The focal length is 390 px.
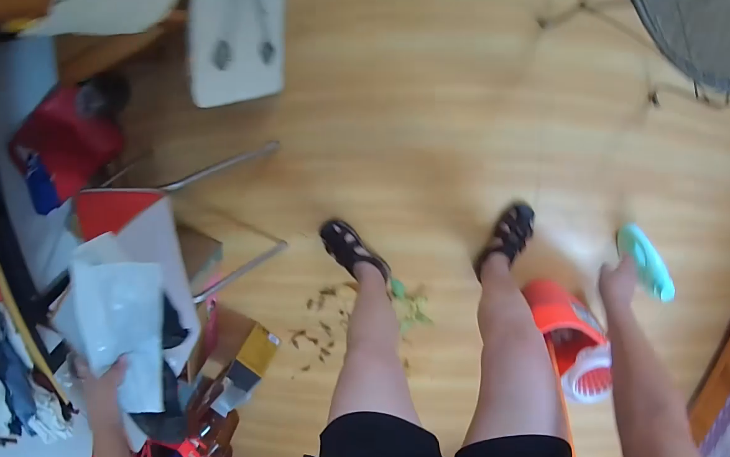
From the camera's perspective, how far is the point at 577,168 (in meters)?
0.976

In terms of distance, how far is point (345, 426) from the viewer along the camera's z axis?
588 mm

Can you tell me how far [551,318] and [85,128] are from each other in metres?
1.688

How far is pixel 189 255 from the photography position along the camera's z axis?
1329 mm

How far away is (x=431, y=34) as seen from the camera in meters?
0.950

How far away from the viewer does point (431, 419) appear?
1.479m

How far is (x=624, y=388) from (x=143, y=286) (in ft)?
2.152

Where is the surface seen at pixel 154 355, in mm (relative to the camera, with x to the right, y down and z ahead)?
(-315, 170, 479)

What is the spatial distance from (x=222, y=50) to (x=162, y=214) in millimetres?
378

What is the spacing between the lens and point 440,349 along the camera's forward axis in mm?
1315

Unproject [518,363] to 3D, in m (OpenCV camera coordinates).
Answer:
(0.255, 0.224, 0.578)

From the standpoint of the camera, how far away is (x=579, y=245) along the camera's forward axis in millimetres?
1062

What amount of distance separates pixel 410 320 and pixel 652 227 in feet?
2.903

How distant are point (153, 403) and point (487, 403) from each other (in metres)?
0.546

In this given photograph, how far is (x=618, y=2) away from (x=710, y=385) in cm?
163.5

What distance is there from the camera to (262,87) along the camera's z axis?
96.9cm

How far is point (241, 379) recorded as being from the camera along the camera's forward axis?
1310 millimetres

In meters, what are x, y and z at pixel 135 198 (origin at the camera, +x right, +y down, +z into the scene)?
(-0.636, -0.103, 0.923)

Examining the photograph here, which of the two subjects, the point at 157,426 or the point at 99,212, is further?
the point at 99,212
